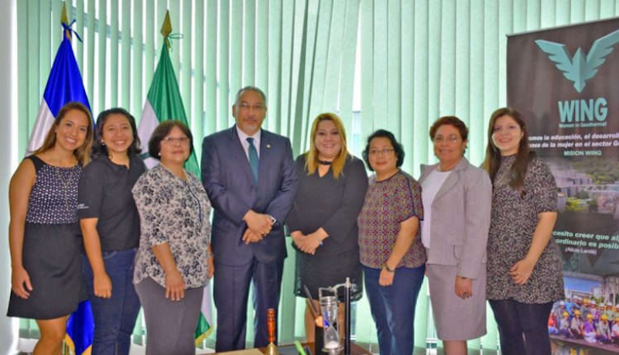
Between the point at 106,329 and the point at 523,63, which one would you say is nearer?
the point at 106,329

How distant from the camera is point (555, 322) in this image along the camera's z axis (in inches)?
121

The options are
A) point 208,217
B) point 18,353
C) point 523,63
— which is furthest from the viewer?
point 18,353

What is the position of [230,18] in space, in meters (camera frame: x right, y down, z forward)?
(-0.60, -1.19, 3.84)

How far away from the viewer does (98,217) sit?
8.45 feet

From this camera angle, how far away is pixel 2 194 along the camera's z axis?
3697mm

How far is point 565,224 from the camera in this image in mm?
3021

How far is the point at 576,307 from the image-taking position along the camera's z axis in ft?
9.85

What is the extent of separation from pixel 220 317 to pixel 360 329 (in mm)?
1178

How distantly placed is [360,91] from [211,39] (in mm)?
1183

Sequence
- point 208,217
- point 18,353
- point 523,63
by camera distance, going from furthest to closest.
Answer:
point 18,353
point 523,63
point 208,217

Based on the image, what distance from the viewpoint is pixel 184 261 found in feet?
8.09

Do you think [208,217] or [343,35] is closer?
[208,217]

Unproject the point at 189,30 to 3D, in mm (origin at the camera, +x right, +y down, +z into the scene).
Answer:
(-903, -1103, 3838)

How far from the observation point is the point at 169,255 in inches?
94.5

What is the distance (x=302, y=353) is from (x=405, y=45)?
242 cm

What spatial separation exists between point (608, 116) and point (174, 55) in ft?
9.60

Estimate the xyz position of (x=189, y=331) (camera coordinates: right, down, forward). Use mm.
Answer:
(-590, 755, 2508)

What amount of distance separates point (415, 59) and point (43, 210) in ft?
8.26

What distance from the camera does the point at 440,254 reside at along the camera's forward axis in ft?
8.67

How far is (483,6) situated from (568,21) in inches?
21.4

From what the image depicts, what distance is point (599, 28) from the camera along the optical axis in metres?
2.91

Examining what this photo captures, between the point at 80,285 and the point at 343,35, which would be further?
the point at 343,35
